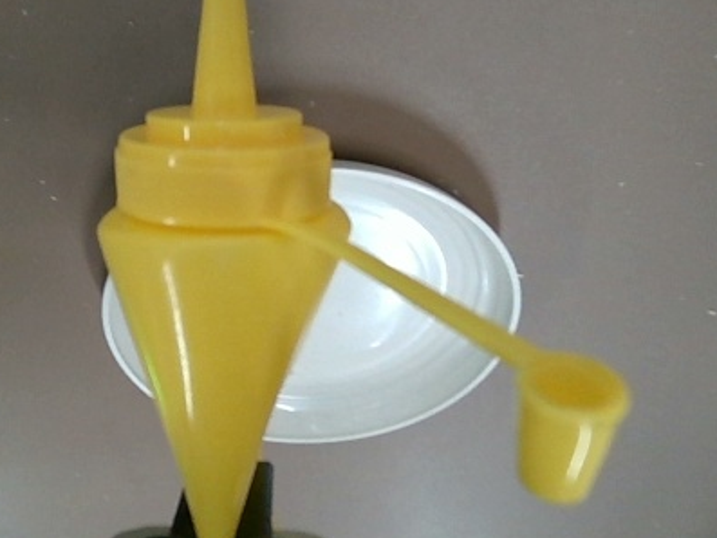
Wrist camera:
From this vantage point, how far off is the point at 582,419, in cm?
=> approximately 8.8 centimetres
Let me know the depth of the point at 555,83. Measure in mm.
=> approximately 286 millimetres
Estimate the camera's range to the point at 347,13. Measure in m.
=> approximately 0.256 metres
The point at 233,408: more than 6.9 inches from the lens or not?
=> nope
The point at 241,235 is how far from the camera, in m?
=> approximately 0.114 metres
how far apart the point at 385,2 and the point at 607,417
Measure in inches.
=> approximately 8.0 inches
